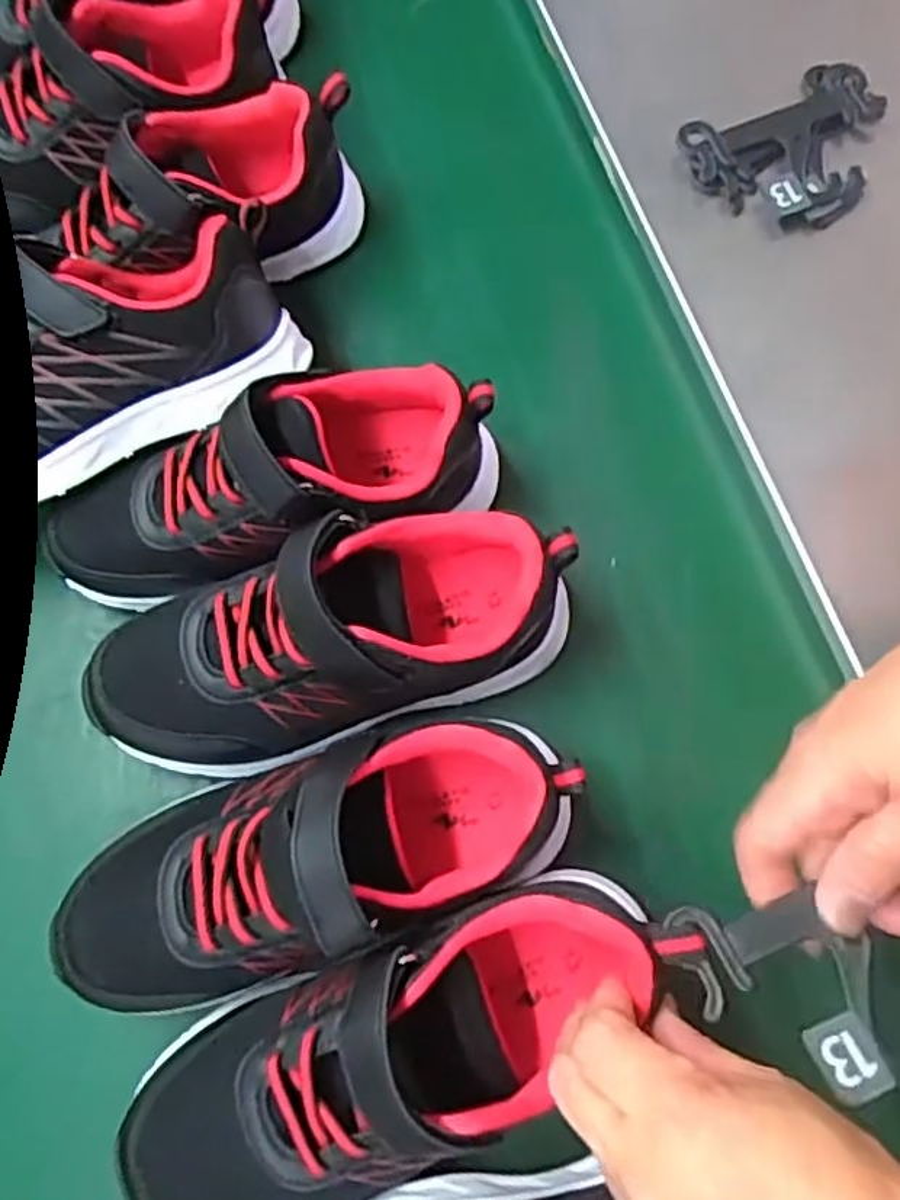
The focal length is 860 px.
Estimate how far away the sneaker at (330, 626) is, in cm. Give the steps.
Edges: (82, 706), (578, 549)
Actual span parallel to the image plane ≈ 21.9 cm
Apparent span = sqrt((578 - 82)^2 + (706 - 549)^2) = 520 px
Depth = focal length * actual span / apparent span = 860 * 21.9 / 520 = 36.2 cm
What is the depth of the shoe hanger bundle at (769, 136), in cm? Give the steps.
Edges: (684, 124), (872, 124)
Actual span parallel to the image plane ≈ 9.7 cm
Apparent span = 872 - 684 = 188 px
Depth = focal length * actual span / apparent span = 860 * 9.7 / 188 = 44.4 cm
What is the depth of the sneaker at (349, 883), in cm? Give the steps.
Edges: (50, 960), (578, 765)
Actual span parallel to the image plane ≈ 22.5 cm
Apparent span = sqrt((578 - 50)^2 + (960 - 765)^2) = 563 px
Depth = focal length * actual span / apparent span = 860 * 22.5 / 563 = 34.4 cm
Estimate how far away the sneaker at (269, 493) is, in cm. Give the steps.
Edges: (44, 538), (494, 406)
Actual span parallel to the image plane ≈ 21.5 cm
Apparent span = sqrt((494 - 44)^2 + (538 - 406)^2) = 469 px
Depth = focal length * actual span / apparent span = 860 * 21.5 / 469 = 39.4 cm
